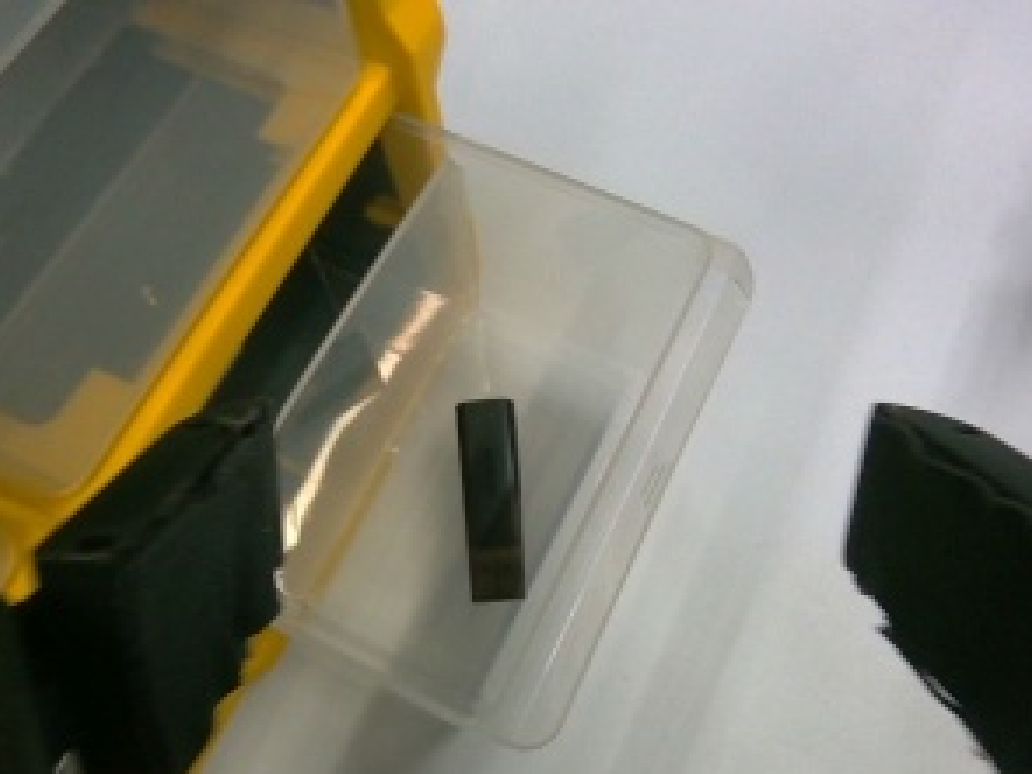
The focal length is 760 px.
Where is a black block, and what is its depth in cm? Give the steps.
Position in the image: (491, 502)
Opposite edges: (485, 399), (499, 599)
Size in pixels = sqrt((499 - 485)**2 + (599 - 399)**2) = 200 px
Physical size ~ 5.9 cm
Depth = focal length * physical size / size in pixels = 760 * 5.9 / 200 = 22.4 cm
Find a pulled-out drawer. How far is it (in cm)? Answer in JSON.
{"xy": [666, 404], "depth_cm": 15.7}
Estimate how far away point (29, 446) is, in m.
0.141
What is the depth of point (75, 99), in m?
0.170
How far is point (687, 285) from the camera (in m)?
0.169
